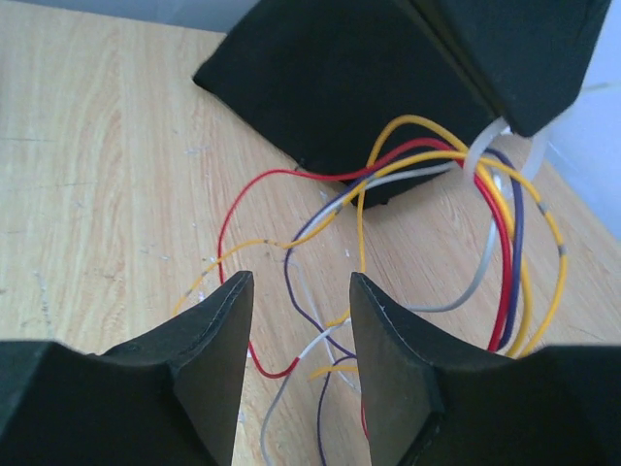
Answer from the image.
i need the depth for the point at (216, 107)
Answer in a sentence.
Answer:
The point at (216, 107) sits about 15.8 inches away.
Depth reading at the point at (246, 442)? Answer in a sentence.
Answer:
The camera is 8.8 inches from the point at (246, 442).
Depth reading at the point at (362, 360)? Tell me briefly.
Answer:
Depth: 4.7 inches.
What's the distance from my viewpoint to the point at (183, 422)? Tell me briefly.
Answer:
2.6 inches, roughly.
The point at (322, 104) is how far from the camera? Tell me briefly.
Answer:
15.2 inches or so.
